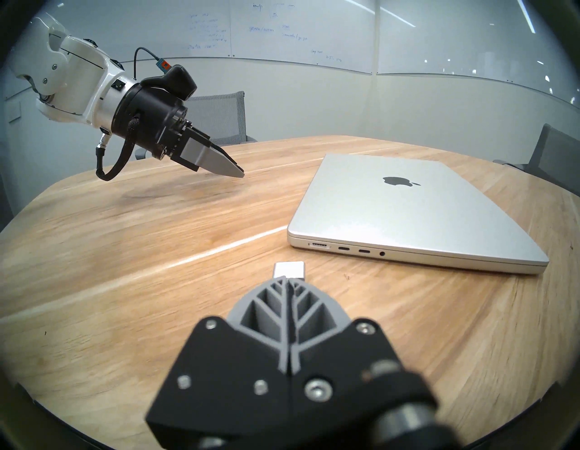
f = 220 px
What depth does the camera see the spot at pixel [125, 185] at, in mm?
The z-distance from the camera to the spot at pixel [125, 185] is 342 millimeters.

Can you tell if the spot at pixel [463, 339] is more than 54 millimeters away from the camera? Answer yes or no.
Yes

What's the camera depth reading for the spot at pixel [473, 306], in mm?
The spot at pixel [473, 306] has a depth from the camera of 120 millimeters.

Does the spot at pixel [384, 81] appear deeper in the image than the spot at pixel [138, 21]? Answer yes or no.
Yes

What depth does the camera see the spot at pixel [117, 169] at, in mm?
The camera is separated from the spot at pixel [117, 169] by 234 millimeters.

From this vantage point, how far off is the spot at pixel [207, 223], in mm?
The spot at pixel [207, 223] appears at a camera distance of 220 millimeters.

